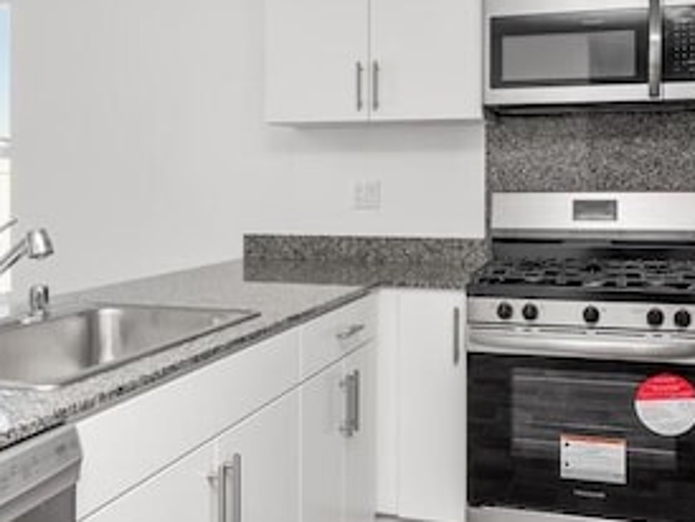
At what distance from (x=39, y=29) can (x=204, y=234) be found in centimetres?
123

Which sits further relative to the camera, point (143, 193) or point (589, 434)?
point (143, 193)

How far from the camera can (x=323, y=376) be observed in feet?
7.85

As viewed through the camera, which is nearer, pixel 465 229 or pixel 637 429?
pixel 637 429

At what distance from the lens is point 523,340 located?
263cm

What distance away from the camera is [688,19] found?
2.66m

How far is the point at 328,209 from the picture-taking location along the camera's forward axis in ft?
11.6

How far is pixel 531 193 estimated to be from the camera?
323cm

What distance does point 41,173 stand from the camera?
3.95 meters

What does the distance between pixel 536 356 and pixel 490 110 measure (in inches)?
35.9

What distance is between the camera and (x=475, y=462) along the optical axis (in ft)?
8.94

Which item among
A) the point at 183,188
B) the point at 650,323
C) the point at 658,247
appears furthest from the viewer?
the point at 183,188

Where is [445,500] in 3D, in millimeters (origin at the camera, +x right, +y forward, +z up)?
(318, 2873, -771)

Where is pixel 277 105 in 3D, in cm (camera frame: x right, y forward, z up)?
(-25, 318, 57)

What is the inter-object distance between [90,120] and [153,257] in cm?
68

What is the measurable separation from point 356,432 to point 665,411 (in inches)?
35.7

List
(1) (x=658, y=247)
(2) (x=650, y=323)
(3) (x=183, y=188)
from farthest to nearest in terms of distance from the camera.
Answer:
1. (3) (x=183, y=188)
2. (1) (x=658, y=247)
3. (2) (x=650, y=323)

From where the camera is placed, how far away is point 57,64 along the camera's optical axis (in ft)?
12.8

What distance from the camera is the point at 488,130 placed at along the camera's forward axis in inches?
128

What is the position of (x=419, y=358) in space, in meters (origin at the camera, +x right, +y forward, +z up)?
(0.24, 2.85, -0.31)

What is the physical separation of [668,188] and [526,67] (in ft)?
2.36

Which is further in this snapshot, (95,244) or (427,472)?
(95,244)

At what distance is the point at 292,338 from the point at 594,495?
108 centimetres
